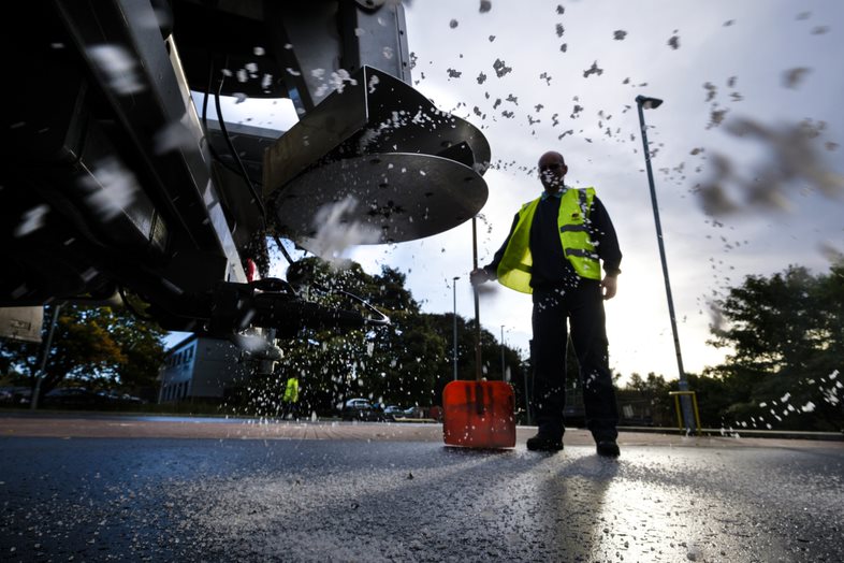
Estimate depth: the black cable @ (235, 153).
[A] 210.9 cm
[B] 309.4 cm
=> A
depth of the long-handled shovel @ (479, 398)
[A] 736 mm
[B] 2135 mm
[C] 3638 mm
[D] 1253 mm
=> C
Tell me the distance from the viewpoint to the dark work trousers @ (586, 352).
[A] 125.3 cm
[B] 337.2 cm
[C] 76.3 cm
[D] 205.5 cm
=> B
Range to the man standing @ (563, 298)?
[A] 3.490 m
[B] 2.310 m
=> A
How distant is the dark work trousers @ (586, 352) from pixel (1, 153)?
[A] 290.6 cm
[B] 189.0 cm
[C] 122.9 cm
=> A
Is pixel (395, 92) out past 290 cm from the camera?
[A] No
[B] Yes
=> A
